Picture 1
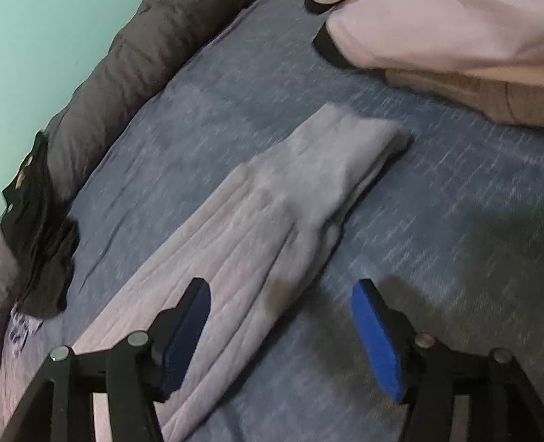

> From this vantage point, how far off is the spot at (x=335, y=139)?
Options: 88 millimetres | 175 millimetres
175 millimetres
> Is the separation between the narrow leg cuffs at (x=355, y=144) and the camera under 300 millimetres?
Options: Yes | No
Yes
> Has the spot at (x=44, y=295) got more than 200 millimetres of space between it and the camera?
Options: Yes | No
Yes
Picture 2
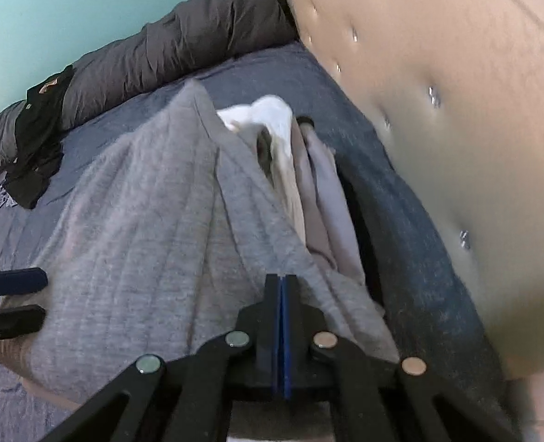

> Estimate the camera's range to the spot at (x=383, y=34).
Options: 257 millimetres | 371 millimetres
257 millimetres
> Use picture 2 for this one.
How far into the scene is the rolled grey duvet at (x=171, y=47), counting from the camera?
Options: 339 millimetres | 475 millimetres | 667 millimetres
667 millimetres
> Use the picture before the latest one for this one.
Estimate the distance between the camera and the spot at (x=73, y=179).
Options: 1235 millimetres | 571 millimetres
571 millimetres
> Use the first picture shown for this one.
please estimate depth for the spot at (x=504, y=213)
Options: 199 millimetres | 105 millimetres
105 millimetres
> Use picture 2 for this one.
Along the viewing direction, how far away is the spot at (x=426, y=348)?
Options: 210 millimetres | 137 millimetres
210 millimetres
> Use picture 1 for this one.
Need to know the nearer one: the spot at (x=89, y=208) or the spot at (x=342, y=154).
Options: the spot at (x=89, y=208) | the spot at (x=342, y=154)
the spot at (x=342, y=154)
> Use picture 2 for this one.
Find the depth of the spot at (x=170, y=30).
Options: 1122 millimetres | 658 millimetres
658 millimetres
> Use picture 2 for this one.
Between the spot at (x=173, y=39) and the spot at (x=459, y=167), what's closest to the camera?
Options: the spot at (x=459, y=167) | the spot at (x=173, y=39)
the spot at (x=459, y=167)
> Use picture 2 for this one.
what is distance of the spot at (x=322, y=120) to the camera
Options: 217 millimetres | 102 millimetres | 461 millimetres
461 millimetres
